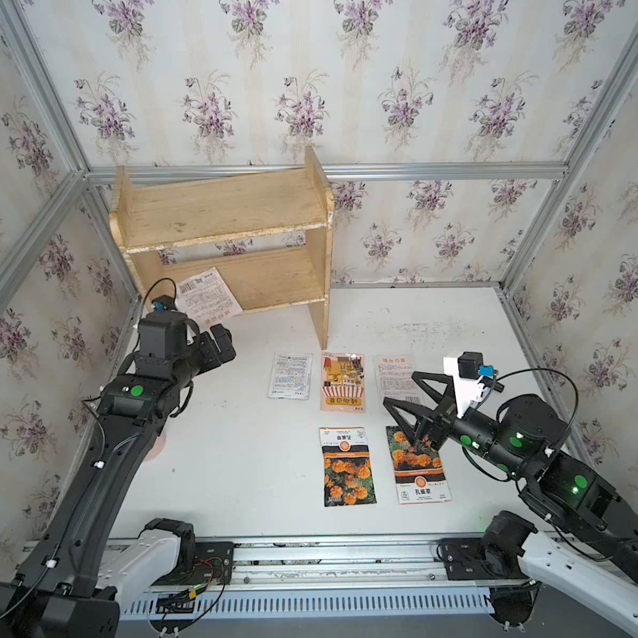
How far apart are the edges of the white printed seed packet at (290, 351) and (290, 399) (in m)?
0.135
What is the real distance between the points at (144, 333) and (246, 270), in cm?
47.0
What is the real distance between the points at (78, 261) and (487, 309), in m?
1.137
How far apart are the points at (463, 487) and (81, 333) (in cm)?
97.2
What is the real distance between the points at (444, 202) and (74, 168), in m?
0.941
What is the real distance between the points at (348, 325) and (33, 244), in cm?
76.7
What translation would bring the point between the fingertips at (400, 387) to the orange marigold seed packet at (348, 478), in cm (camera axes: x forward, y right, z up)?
20.9, -6.4, -23.4
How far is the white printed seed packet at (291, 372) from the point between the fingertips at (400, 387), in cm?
43.3
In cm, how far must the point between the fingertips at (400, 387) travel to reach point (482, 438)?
14.3
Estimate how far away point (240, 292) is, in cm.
92.4
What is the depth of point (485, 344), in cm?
109.6
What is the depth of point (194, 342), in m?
0.658
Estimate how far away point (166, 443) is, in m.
0.908
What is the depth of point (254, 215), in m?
0.761
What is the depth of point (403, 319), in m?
1.150
